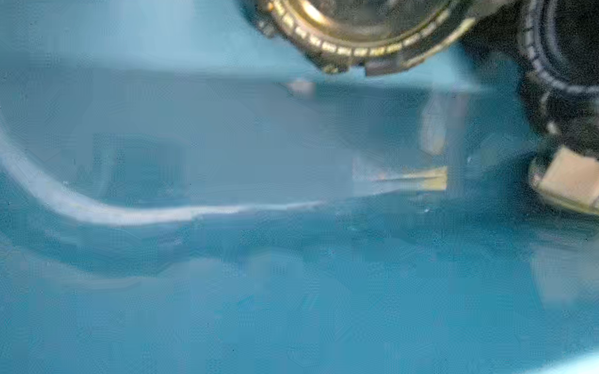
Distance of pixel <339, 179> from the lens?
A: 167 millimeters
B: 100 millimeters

B

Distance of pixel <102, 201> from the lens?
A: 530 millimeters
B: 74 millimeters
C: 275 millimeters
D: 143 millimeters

B

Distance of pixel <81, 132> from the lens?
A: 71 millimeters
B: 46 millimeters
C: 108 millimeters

A

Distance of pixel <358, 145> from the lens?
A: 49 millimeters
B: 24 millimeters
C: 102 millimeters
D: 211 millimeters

C

